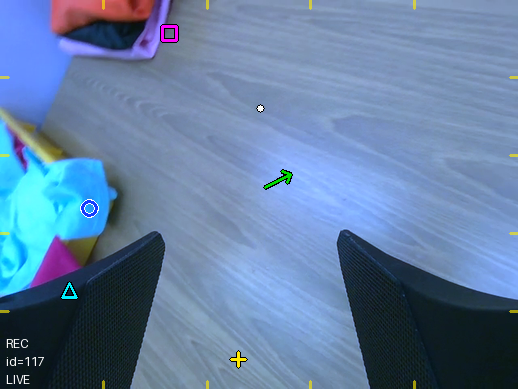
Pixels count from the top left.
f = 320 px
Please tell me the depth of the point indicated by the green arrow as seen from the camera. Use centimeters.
Its depth is about 32.8cm.
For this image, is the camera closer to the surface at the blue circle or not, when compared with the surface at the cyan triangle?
no
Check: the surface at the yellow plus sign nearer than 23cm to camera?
no
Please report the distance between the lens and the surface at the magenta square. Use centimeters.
The surface at the magenta square sits about 46.7cm away.
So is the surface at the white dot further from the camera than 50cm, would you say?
no
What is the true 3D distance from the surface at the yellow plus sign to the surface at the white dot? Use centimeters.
Roughly 26.8cm in a straight line.
